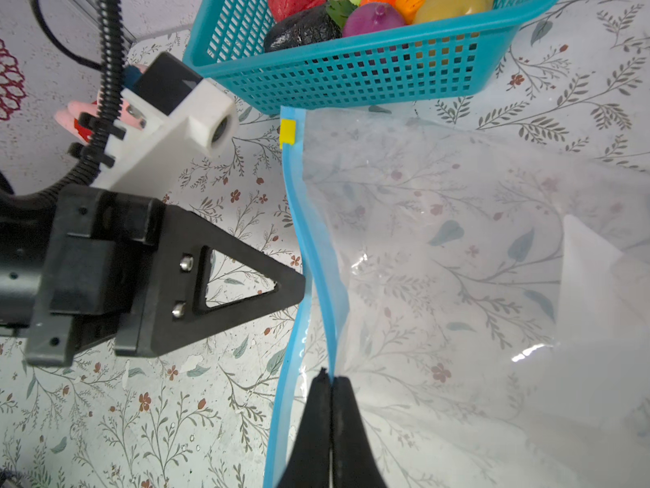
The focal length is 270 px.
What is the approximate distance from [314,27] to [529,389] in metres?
0.399

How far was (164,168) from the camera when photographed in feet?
0.496

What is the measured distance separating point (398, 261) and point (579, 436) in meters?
0.171

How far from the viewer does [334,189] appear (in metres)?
0.313

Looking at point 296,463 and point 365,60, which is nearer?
point 296,463

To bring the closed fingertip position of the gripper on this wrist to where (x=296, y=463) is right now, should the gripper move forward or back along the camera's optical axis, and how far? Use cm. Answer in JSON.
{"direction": "back", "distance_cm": 3.2}

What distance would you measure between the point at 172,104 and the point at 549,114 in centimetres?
31.8

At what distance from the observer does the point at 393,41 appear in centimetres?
20.8

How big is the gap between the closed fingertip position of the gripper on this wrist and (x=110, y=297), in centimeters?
9.1

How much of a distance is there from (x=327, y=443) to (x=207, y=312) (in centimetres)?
9.5

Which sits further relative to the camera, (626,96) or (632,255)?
(626,96)

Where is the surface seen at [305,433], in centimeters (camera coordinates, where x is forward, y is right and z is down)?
(6.9, -0.5, 4.4)

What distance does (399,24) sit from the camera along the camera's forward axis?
0.927 ft

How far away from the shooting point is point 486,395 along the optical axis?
0.699 ft

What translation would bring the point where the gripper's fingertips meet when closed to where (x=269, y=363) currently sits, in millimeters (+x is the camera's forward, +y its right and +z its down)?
(188, -58, 66)

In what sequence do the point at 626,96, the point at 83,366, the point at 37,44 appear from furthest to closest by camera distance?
the point at 37,44
the point at 83,366
the point at 626,96

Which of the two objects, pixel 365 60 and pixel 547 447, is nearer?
pixel 547 447

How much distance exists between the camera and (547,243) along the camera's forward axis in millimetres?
225

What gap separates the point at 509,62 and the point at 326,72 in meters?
0.195

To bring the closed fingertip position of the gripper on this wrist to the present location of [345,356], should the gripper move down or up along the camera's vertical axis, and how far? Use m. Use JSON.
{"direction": "down", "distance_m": 0.051}

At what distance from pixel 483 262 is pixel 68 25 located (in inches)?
33.50

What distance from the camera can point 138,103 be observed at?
138mm

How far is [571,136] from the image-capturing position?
0.787 ft

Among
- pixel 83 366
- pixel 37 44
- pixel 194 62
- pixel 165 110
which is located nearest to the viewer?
pixel 165 110

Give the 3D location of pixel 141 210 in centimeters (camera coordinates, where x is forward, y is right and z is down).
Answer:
(11.8, -7.8, -1.3)

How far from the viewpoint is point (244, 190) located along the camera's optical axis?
36.1 centimetres

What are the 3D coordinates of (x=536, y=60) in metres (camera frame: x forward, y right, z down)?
(0.270, 0.219, -0.177)
